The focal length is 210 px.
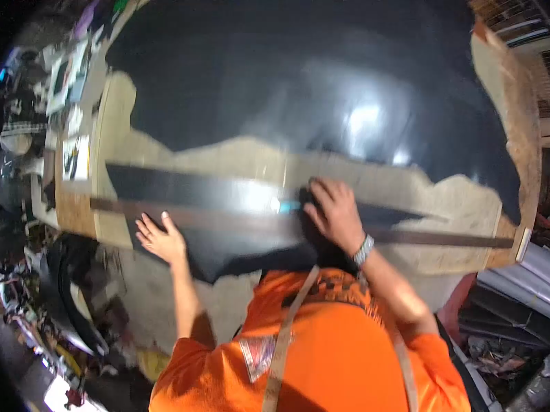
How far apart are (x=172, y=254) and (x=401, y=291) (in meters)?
0.52

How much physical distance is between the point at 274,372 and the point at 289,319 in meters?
0.09

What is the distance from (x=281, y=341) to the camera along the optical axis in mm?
204

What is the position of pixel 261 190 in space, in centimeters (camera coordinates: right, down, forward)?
(-3.2, -3.6, 49.5)

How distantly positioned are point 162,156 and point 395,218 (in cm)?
64.8

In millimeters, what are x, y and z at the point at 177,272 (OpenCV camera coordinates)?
(-244, 161, 463)

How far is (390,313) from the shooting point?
12.32 inches

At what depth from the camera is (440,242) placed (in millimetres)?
511

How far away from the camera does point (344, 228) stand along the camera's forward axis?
401 millimetres

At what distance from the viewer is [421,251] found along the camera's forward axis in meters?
0.52

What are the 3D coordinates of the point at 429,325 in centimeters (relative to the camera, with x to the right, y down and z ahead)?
(27.9, 22.0, 26.2)

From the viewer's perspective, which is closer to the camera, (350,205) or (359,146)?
(350,205)

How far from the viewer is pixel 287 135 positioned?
472 millimetres

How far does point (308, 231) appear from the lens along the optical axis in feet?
1.72

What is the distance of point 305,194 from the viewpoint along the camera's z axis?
49.7cm

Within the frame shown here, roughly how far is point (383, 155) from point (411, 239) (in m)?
0.26

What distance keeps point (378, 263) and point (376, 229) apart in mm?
173

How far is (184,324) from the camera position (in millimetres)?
383

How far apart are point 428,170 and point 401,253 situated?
25.0cm
